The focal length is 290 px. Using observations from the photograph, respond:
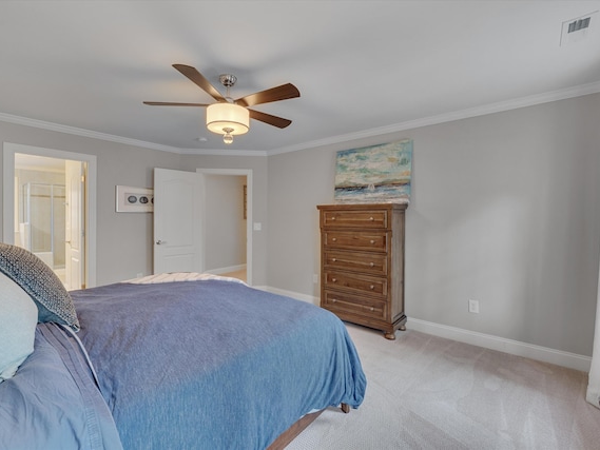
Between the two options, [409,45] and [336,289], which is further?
[336,289]

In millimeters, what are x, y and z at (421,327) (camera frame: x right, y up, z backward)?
(1351, -1141, -3287)

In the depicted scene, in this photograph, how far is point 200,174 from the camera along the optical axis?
4.56m

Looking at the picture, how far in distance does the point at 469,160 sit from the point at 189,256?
154 inches

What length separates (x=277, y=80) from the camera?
230cm

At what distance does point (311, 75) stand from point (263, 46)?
1.61 ft

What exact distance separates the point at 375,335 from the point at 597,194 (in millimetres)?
2266

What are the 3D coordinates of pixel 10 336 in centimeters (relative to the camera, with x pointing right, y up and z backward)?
(-77, -30, -77)

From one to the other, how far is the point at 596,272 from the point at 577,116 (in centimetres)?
129

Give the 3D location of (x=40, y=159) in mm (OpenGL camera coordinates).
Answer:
(-4734, 1193, -5302)

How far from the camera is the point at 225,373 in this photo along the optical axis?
1137 mm

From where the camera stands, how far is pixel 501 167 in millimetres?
2798

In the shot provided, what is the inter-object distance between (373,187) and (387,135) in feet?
2.07

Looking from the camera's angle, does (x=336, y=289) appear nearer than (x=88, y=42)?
No

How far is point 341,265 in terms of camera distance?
3.39 metres

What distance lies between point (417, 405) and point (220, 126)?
2348 millimetres

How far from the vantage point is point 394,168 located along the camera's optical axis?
3.43 meters

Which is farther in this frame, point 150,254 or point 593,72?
point 150,254

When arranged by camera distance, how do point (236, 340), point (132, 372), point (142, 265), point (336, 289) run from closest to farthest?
point (132, 372) < point (236, 340) < point (336, 289) < point (142, 265)

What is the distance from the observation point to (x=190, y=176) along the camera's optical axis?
444 cm

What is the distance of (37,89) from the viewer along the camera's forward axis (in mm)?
2470

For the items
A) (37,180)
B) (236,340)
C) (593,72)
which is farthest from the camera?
(37,180)

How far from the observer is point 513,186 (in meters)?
2.74
